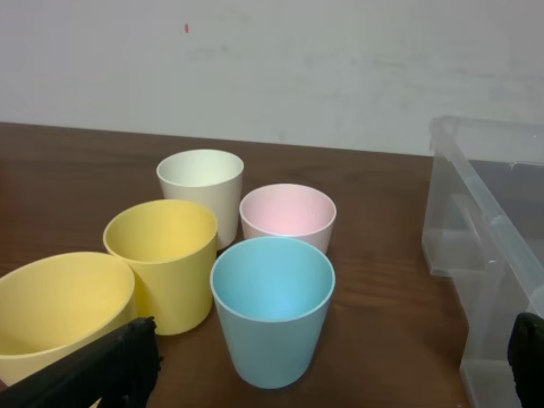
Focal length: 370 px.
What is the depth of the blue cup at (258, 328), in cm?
25.2
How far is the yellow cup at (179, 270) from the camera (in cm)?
30.4
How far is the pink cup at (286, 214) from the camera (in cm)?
33.5
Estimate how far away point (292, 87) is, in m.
0.554
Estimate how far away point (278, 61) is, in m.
0.535
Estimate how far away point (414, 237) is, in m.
0.418
